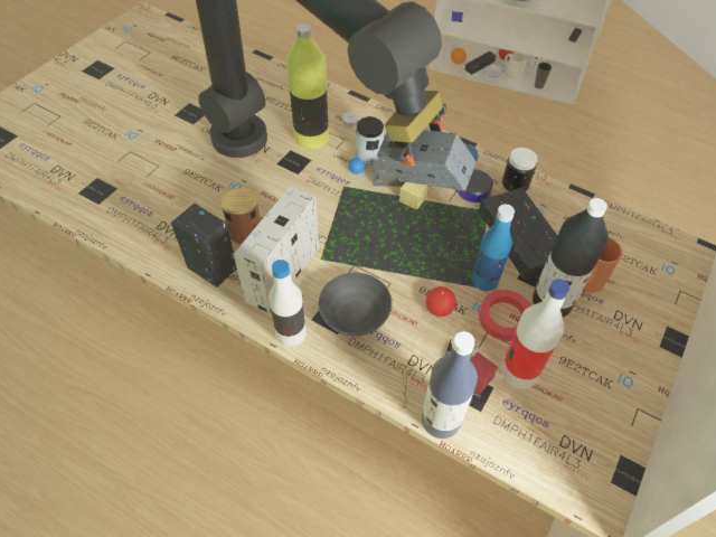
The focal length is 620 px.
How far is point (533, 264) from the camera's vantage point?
1322mm

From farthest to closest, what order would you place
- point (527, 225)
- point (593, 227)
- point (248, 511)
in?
point (248, 511) > point (527, 225) > point (593, 227)

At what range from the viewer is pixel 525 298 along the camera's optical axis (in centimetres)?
129.3

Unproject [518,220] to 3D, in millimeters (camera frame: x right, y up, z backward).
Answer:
(365, 108, -1394)

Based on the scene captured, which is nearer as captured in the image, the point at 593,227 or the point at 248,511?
the point at 593,227

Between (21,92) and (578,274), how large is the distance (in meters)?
1.477

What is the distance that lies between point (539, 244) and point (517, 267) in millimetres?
72

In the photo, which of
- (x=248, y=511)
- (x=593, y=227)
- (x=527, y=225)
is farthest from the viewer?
(x=248, y=511)

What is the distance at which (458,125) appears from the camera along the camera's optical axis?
9.411ft

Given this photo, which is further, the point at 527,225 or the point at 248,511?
the point at 248,511

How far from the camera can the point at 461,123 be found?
2.878 m

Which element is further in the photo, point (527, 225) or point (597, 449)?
point (527, 225)

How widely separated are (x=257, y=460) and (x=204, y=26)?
1275 mm

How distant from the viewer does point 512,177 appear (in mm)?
1457

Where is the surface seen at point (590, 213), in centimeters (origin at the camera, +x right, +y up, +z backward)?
(40.9, 9.8, -107.1)

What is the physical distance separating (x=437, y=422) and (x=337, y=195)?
24.81 inches

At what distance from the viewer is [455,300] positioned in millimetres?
1269

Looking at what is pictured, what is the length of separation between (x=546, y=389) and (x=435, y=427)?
0.822 ft

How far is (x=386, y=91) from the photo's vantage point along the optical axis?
998 mm

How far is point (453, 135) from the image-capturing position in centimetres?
107.3

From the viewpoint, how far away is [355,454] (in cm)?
196.7

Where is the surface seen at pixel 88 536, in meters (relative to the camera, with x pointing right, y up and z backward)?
(-0.764, -0.764, -1.834)

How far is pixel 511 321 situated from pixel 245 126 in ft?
2.565
